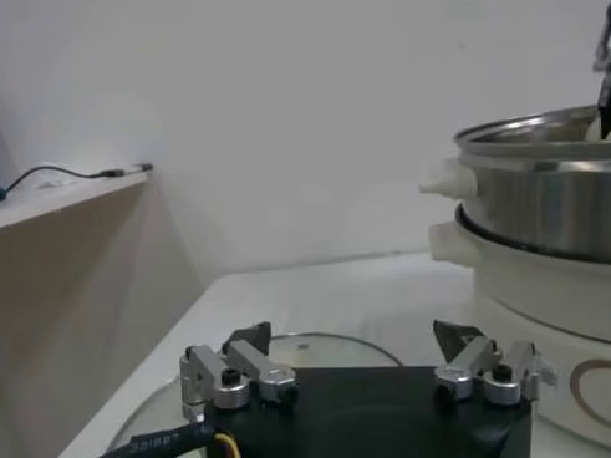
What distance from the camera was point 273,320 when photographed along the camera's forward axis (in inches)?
21.76

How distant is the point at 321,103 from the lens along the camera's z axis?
0.658m

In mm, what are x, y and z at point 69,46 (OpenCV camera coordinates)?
(-392, -303, 704)

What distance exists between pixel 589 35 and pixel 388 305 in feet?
1.596

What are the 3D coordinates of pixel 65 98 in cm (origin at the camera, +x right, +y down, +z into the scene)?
(-41.3, -22.4, 73.0)

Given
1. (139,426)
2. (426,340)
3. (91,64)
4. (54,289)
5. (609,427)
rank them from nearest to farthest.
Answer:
(609,427) < (139,426) < (426,340) < (91,64) < (54,289)

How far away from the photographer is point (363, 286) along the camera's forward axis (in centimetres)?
60.2

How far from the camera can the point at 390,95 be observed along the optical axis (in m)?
0.636

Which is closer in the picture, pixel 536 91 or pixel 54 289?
pixel 536 91

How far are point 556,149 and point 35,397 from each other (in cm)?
109.4

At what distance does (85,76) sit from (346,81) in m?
0.443

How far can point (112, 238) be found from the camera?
787mm

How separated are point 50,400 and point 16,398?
0.258 ft

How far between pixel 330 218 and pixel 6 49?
61.9 cm

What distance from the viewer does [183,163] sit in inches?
28.57

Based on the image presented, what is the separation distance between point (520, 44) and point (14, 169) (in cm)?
89.2

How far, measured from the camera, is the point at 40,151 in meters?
0.766

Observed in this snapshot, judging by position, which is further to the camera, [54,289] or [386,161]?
[54,289]

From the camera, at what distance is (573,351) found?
253 mm

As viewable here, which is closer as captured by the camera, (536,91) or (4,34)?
(536,91)

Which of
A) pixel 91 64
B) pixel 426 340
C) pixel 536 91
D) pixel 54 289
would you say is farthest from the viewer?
pixel 54 289

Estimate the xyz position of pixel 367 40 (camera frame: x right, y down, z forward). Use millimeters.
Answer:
(96, -287, 619)

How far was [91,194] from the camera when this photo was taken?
606mm
